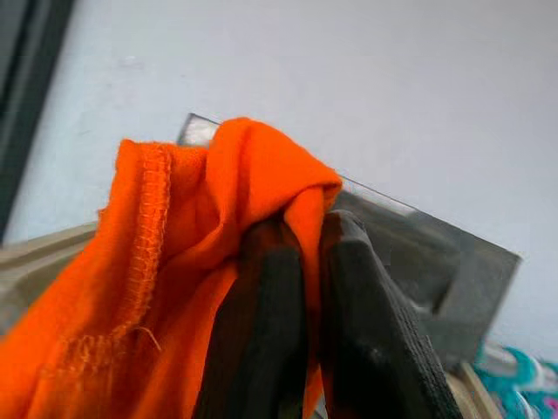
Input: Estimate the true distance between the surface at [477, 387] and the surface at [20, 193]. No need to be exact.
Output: Taking depth into account, the surface at [477, 387] and the surface at [20, 193] are 31 inches apart.
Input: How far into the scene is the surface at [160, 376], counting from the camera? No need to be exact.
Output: Measured from the camera, the surface at [160, 376] is 3 inches away.
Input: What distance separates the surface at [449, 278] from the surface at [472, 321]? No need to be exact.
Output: The direct distance between the surface at [449, 278] and the surface at [472, 321] works out to 2 inches.
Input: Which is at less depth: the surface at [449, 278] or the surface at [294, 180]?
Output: Looking at the surface at [449, 278] and the surface at [294, 180], what sits nearer the lens is the surface at [294, 180].
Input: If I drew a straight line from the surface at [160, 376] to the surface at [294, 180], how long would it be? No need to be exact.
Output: Taking depth into account, the surface at [160, 376] and the surface at [294, 180] are 2 inches apart.
